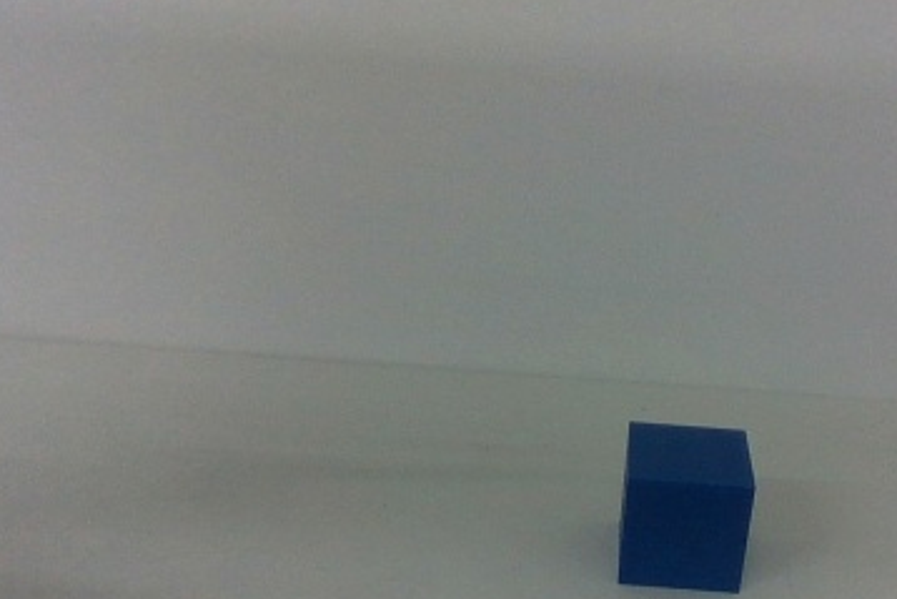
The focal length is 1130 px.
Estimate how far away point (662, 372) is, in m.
0.657
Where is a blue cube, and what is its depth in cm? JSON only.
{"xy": [690, 469], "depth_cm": 44.4}
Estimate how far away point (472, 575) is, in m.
0.467
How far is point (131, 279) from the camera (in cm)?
64.0
